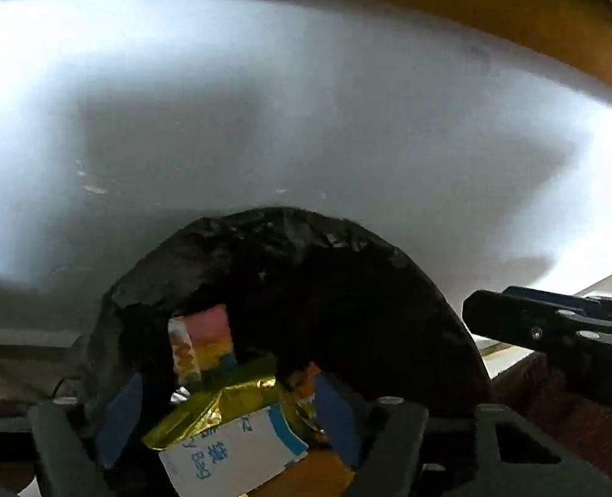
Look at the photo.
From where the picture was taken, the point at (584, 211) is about 0.337m away.
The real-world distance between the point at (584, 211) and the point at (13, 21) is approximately 0.403m.
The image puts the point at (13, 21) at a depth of 0.134m.
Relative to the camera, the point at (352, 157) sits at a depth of 0.251m.
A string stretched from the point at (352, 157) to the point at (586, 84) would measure 0.142m.
